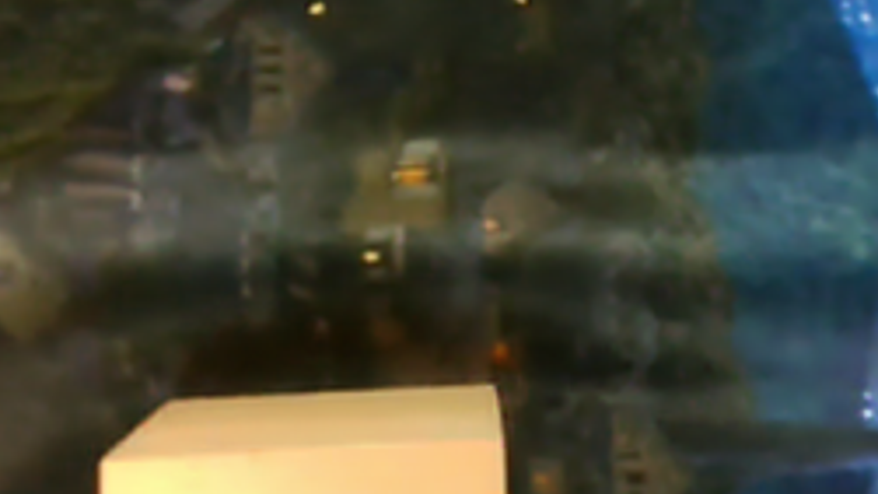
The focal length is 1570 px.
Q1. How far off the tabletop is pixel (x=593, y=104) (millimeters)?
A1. 0 mm

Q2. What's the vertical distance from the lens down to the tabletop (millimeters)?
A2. 219 mm

